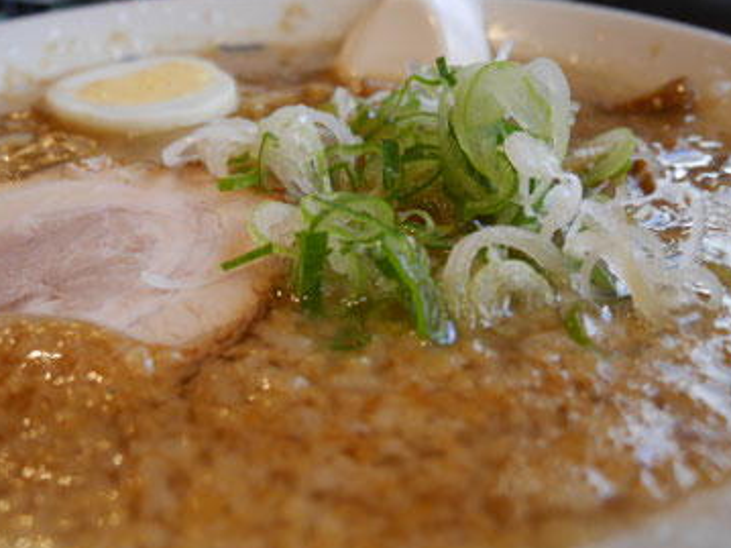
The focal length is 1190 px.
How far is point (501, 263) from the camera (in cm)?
19.9
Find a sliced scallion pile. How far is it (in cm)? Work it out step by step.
Location: (455, 202)
Endpoints: (165, 157), (699, 239)
Size in pixels = √((699 − 165)² + (239 − 157)²) = 540 px
Real size ≈ 9.5 cm
Depth = focal length × real size ÷ size in pixels = 1190 × 9.5 ÷ 540 = 20.9 cm
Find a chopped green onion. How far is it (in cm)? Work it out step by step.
Location: (420, 288)
Endpoints: (391, 233), (444, 345)
Size in pixels = √((444 − 391)² + (345 − 233)²) = 124 px
Real size ≈ 2.0 cm
Depth = focal length × real size ÷ size in pixels = 1190 × 2.0 ÷ 124 = 19.2 cm
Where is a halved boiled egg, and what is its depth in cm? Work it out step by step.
Location: (143, 94)
Endpoints: (45, 100), (235, 88)
Size in pixels = √((235 − 45)² + (100 − 88)²) = 190 px
Real size ≈ 4.5 cm
Depth = focal length × real size ÷ size in pixels = 1190 × 4.5 ÷ 190 = 28.2 cm
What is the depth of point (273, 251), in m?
0.206
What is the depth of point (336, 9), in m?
0.331
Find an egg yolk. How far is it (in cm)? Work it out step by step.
Location: (147, 84)
Endpoints: (80, 96), (208, 74)
Size in pixels = √((208 − 80)² + (96 − 74)²) = 130 px
Real size ≈ 3.1 cm
Depth = focal length × real size ÷ size in pixels = 1190 × 3.1 ÷ 130 = 28.4 cm
